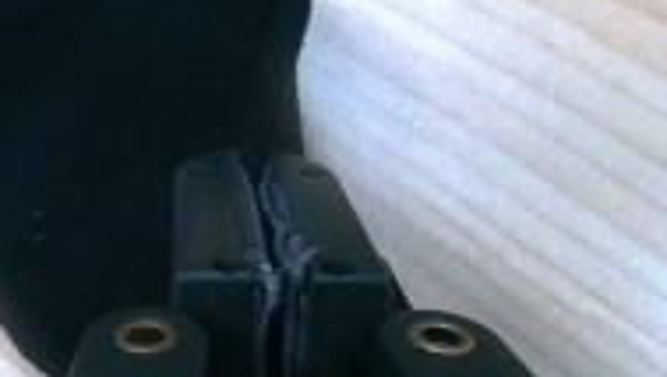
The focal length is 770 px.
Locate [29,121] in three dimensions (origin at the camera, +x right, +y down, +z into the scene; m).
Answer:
(-0.061, -0.014, 0.147)

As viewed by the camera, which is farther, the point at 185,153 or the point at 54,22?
the point at 54,22

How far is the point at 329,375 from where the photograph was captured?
80 millimetres

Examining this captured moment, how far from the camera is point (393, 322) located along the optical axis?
0.077 m

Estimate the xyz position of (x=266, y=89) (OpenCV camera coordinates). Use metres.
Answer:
(-0.013, -0.018, 0.141)

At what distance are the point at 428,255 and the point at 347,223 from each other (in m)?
0.055

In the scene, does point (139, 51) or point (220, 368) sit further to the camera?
point (139, 51)

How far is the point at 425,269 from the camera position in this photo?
0.457ft

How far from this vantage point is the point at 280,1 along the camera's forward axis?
0.495ft

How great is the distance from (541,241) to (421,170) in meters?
0.023

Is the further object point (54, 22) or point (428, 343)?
point (54, 22)

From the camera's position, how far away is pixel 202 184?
0.315ft

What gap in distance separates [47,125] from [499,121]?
0.086 m

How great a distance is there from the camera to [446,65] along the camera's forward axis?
0.154 meters

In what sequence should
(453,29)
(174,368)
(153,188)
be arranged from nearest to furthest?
(174,368) < (153,188) < (453,29)

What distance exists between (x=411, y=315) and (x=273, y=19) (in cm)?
8.6

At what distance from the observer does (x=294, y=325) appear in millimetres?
80

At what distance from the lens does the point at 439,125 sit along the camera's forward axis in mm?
149

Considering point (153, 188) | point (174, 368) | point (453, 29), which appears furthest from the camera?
point (453, 29)

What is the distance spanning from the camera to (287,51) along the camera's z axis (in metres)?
0.145

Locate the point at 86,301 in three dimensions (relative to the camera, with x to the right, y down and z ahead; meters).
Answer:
(-0.041, 0.019, 0.123)
